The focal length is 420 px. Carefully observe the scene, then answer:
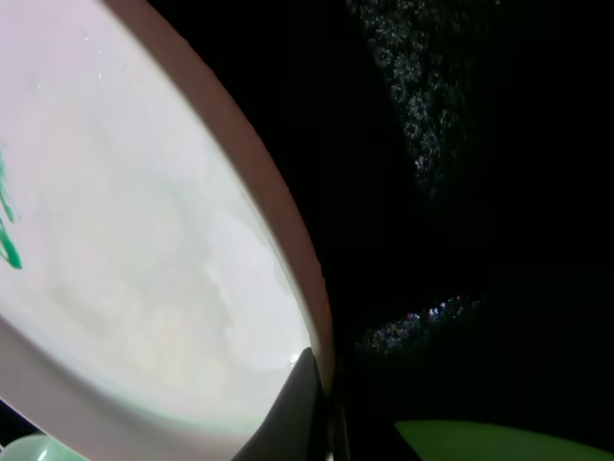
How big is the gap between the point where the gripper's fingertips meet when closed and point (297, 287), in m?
0.026

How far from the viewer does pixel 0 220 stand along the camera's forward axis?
140 mm

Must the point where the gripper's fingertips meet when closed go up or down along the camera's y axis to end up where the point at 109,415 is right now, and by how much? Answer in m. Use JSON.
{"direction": "down", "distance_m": 0.035}

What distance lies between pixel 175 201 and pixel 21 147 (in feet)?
0.176

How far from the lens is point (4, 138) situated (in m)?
0.120

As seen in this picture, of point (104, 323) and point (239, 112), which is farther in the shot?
point (104, 323)

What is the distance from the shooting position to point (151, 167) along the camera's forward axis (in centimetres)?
10.0

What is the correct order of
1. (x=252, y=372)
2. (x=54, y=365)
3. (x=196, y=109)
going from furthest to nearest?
(x=54, y=365) → (x=252, y=372) → (x=196, y=109)

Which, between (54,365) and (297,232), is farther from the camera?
(54,365)

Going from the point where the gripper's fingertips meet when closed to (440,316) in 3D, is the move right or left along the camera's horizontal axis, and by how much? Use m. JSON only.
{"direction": "right", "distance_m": 0.027}

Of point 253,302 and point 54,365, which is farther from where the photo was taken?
point 54,365

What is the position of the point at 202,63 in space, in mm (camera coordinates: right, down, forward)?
(-21, -34, 85)

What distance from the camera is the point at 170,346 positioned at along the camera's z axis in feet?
0.436

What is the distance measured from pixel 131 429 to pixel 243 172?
0.123 metres

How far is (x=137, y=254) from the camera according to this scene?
119mm

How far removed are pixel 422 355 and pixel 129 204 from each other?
8.4 cm

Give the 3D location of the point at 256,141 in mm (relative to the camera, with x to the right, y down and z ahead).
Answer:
(-10, -18, 86)

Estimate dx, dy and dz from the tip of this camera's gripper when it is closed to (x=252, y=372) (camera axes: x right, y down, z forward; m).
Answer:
(-0.019, 0.005, 0.023)

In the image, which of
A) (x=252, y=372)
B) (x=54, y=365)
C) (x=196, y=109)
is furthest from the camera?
(x=54, y=365)

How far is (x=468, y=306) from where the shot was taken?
8.9cm

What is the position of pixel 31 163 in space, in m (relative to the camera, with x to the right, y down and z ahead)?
(-0.078, -0.019, 0.120)

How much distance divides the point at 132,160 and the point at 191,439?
9.9 centimetres

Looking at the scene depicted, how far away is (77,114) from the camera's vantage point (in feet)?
0.337

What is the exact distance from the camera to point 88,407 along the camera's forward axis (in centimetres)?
15.9

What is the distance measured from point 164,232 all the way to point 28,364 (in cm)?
10.3

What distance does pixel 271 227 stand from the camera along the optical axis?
0.083 meters

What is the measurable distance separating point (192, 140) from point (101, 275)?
0.065 metres
